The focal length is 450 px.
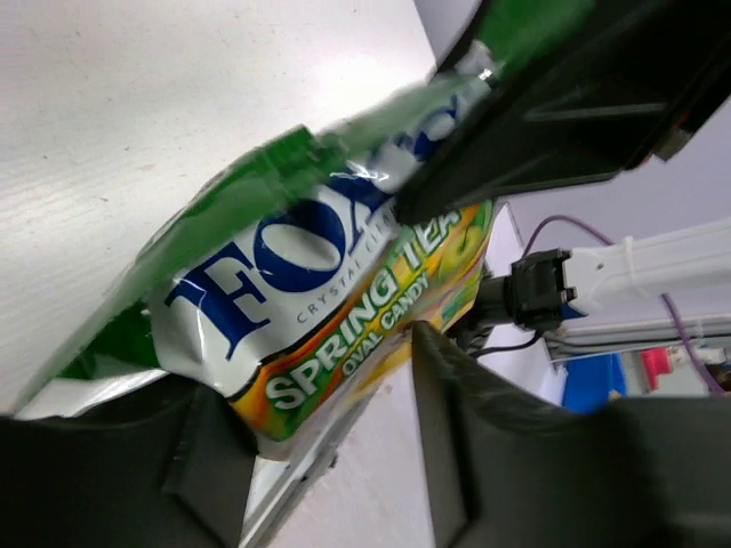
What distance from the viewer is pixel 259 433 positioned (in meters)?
0.110

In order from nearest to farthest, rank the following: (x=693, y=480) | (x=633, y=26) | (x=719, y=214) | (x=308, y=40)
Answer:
(x=693, y=480) < (x=633, y=26) < (x=308, y=40) < (x=719, y=214)

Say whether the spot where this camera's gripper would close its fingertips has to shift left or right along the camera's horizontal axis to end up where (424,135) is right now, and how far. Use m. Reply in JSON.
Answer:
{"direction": "right", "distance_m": 0.021}

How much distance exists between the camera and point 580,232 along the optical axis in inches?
30.26

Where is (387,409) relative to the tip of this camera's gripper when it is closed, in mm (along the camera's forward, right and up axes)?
(276, 35, -107)

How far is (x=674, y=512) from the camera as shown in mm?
32

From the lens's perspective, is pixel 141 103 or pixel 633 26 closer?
pixel 633 26

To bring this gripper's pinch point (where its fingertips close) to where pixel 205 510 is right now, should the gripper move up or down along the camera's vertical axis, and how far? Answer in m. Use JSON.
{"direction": "down", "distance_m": 0.030}

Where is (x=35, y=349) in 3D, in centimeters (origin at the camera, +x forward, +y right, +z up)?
(21.7, -15.7, -3.5)

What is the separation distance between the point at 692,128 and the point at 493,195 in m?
0.065

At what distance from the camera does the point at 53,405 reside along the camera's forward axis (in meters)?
0.217

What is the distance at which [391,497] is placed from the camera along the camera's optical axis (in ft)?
1.339

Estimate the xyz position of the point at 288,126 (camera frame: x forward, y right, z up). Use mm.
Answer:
(392, -60, 133)

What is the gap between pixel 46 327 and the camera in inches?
8.74

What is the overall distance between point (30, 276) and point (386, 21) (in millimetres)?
528

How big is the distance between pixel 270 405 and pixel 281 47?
38.3 centimetres

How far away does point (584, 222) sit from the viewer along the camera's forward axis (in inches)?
29.64

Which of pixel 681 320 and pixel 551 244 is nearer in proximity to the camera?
pixel 681 320

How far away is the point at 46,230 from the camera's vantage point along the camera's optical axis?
0.230 meters

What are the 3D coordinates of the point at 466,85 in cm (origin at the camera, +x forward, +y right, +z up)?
(10.3, 2.5, 4.5)

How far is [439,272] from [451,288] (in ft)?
0.062

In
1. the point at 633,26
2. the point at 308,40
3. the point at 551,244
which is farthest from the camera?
the point at 551,244

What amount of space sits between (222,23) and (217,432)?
0.355 metres

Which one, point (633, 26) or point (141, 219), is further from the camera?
point (141, 219)

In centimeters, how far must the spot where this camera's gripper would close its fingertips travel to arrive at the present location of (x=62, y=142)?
20.4

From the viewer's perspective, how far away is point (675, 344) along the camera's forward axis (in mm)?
724

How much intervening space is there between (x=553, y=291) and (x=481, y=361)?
6.70 inches
